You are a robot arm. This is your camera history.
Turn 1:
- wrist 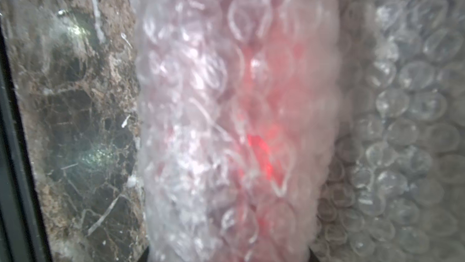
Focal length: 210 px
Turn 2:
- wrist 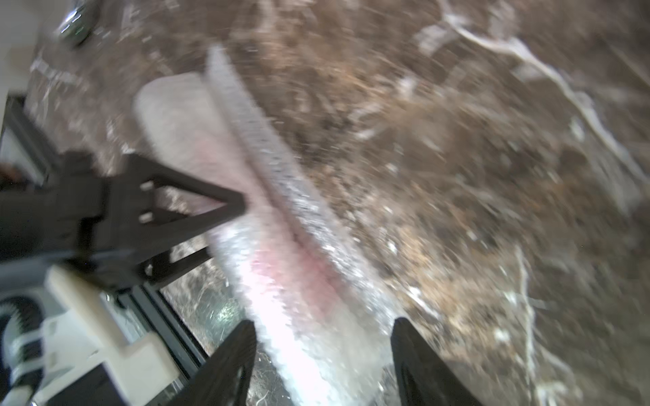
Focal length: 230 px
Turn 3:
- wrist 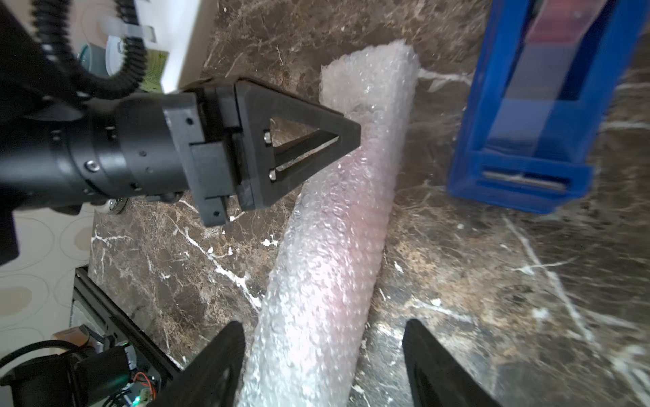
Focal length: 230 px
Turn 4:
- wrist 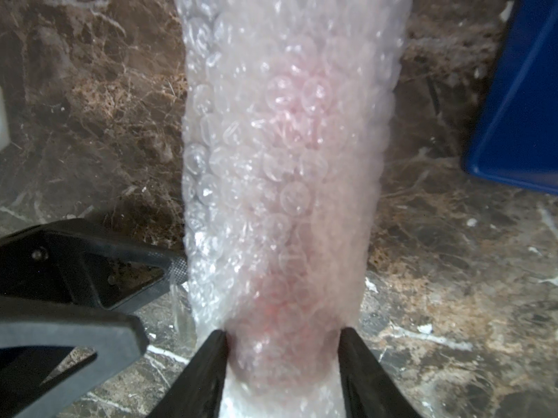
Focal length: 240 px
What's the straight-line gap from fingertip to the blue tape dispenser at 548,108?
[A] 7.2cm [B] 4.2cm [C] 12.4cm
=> C
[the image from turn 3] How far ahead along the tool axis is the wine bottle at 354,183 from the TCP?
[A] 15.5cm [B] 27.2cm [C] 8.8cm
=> C
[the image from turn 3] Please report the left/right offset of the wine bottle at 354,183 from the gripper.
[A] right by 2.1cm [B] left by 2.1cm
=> A
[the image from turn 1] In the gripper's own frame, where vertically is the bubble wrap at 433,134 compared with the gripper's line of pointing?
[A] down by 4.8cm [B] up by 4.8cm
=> B
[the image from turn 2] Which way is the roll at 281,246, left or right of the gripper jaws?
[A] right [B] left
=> B
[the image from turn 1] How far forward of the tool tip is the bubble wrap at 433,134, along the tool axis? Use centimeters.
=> 1.0cm.
